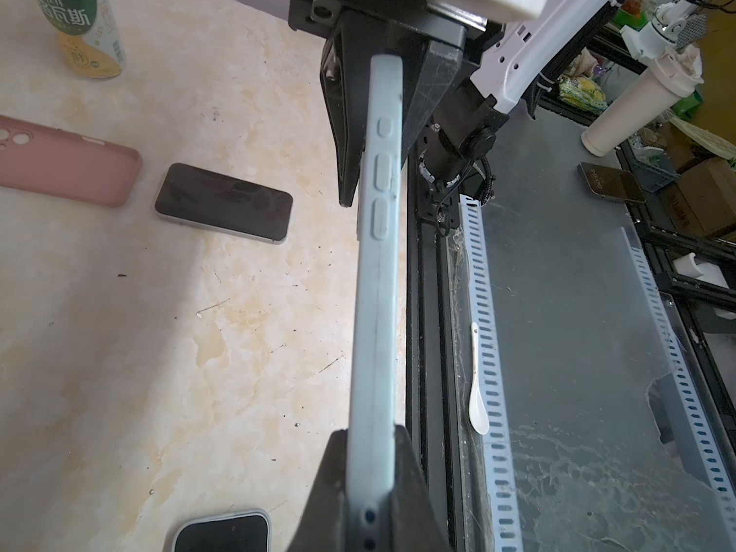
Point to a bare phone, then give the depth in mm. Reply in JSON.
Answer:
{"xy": [222, 202], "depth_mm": 386}

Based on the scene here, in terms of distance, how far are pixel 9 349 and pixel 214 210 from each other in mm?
210

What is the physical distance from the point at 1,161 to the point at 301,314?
13.52 inches

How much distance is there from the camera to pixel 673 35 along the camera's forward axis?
104.1 cm

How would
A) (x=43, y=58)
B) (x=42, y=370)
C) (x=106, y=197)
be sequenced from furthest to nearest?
1. (x=43, y=58)
2. (x=106, y=197)
3. (x=42, y=370)

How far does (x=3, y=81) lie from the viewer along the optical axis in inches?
14.29

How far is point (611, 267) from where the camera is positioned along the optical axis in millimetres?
599

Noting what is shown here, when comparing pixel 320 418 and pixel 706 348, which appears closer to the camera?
pixel 320 418

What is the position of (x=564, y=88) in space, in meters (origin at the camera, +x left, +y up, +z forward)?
(-0.485, 0.436, 0.803)

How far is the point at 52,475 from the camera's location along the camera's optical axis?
0.839 ft

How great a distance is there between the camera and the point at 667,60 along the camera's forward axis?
0.599 meters

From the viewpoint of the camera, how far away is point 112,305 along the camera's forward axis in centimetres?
31.4

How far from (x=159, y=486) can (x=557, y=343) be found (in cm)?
50.0

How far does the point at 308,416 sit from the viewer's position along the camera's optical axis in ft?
1.096

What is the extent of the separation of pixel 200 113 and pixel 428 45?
15.85 inches

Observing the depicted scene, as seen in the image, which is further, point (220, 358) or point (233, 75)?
point (233, 75)

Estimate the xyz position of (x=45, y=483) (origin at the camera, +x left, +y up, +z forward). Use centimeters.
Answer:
(25.0, -15.0, 25.3)

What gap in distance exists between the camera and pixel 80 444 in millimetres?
268

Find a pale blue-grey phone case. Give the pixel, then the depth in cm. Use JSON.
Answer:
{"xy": [378, 288], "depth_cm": 8.1}
